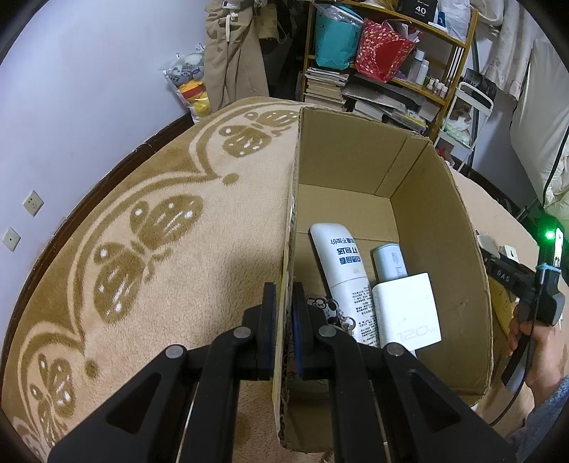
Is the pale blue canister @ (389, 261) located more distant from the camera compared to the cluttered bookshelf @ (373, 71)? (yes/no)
no
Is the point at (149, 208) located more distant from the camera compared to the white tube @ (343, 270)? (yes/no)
yes
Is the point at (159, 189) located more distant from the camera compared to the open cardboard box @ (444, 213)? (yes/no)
yes
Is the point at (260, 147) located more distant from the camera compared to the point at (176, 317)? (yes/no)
yes
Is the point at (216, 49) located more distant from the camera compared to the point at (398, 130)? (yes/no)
yes
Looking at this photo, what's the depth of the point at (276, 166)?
~30.1 centimeters
